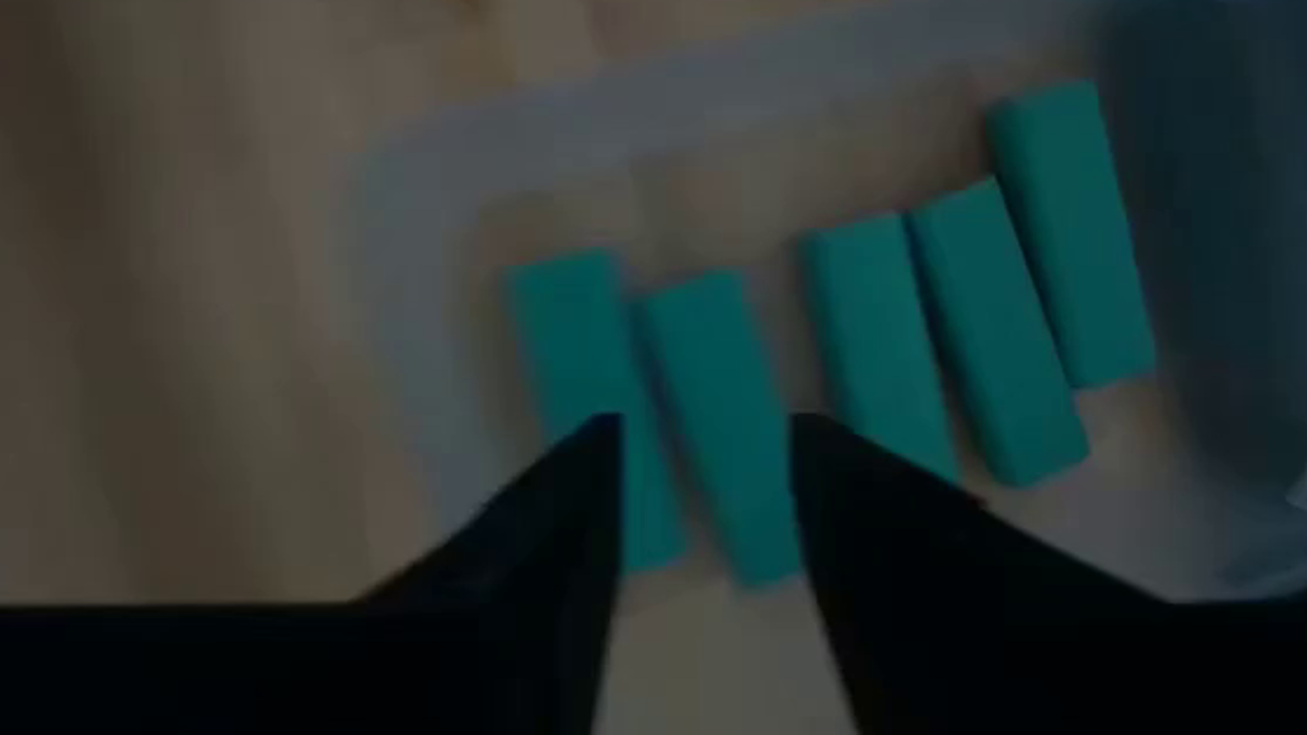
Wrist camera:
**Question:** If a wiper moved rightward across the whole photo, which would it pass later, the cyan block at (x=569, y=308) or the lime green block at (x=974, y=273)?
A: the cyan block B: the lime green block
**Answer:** B

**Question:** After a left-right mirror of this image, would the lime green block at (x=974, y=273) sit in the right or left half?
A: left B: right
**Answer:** A

